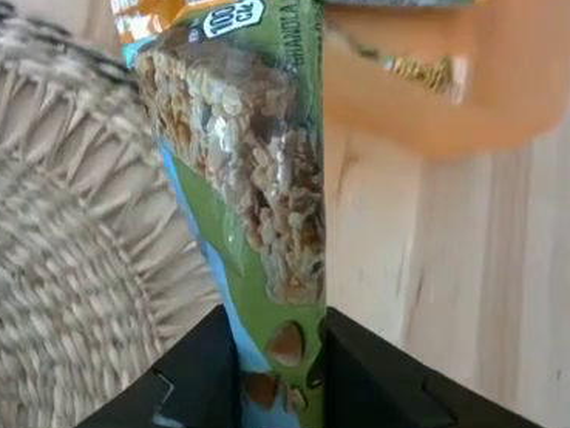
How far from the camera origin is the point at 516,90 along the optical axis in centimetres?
26.1

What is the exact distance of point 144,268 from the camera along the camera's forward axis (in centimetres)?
22.5

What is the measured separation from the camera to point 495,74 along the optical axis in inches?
11.11

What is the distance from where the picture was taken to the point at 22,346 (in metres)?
0.20

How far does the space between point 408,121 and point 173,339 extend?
154 mm

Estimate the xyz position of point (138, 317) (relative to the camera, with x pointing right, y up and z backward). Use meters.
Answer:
(-0.067, -0.047, -0.220)

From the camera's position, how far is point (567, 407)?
0.940 ft

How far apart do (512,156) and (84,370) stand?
0.26 m

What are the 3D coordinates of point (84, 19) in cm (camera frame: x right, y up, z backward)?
(-9.8, 9.5, -23.9)

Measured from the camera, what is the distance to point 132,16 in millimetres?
96

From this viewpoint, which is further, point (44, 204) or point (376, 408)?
point (44, 204)

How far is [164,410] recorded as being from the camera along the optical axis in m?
0.06

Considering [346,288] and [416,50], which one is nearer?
[346,288]

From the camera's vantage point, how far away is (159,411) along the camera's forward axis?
0.195ft

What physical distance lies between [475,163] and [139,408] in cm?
27.4

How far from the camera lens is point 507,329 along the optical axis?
11.14 inches

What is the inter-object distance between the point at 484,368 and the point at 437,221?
8.2 cm

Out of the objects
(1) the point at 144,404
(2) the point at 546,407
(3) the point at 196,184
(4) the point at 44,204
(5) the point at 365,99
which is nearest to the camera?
(1) the point at 144,404

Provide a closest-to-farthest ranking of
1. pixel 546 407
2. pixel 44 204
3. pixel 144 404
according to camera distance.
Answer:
pixel 144 404 < pixel 44 204 < pixel 546 407

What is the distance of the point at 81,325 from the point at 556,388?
0.26m

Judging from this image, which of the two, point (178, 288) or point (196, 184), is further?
point (178, 288)

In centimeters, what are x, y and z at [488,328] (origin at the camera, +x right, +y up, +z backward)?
(10.9, -6.2, -28.0)
